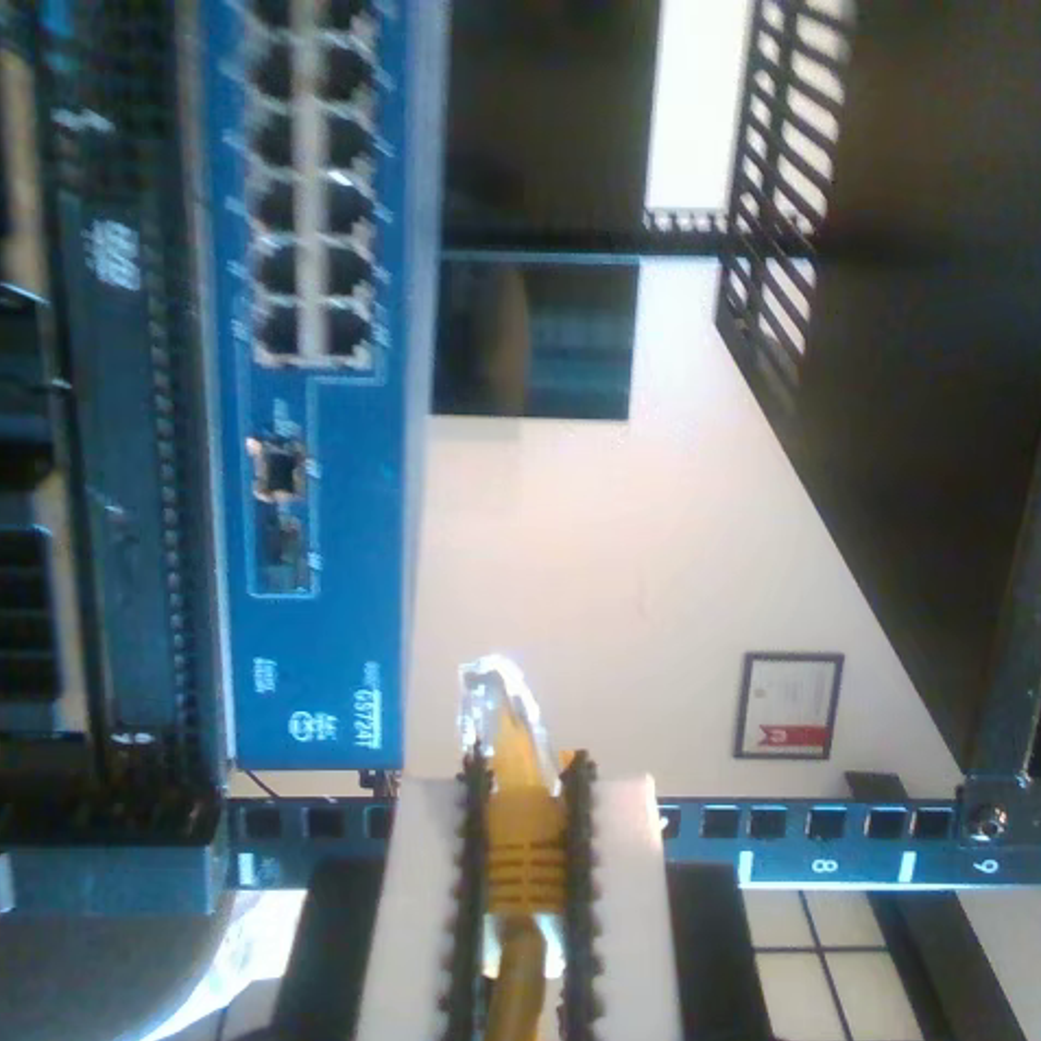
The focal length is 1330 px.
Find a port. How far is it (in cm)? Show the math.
Location: (278, 459)
Endpoints: (276, 437), (276, 503)
Size in pixels = 503 - 437 = 66 px
Physical size ≈ 1.6 cm
Distance = focal length × physical size / size in pixels = 1330 × 1.6 / 66 = 32.2 cm
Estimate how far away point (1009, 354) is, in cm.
33.5
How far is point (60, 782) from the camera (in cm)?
33.2
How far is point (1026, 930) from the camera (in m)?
3.168
